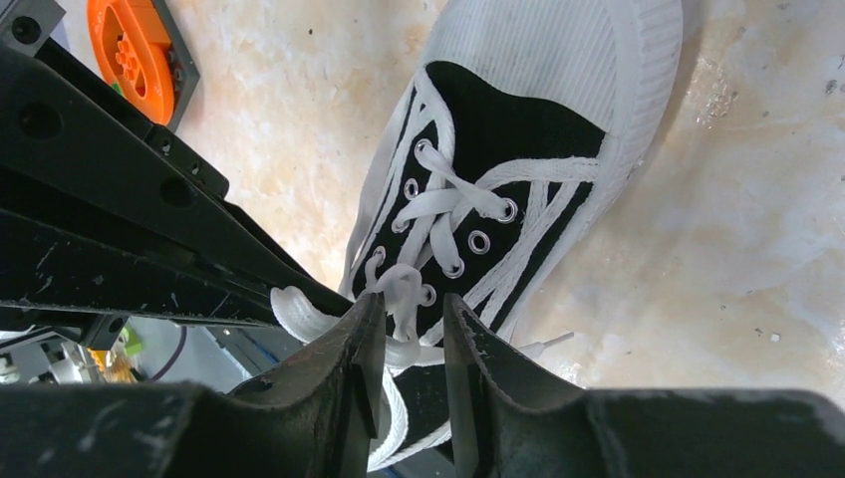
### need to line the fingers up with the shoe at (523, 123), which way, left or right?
Right.

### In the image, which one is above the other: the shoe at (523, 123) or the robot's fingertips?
The shoe at (523, 123).

